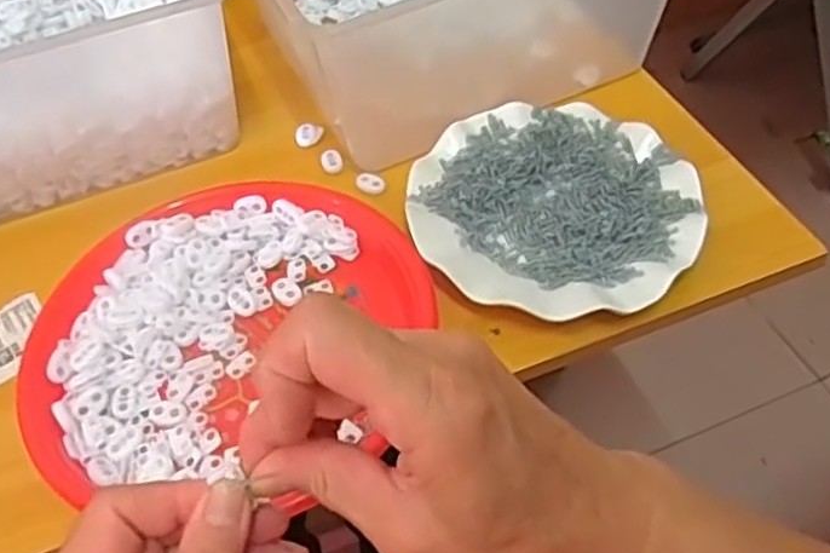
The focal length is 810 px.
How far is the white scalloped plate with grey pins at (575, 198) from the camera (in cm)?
54.5
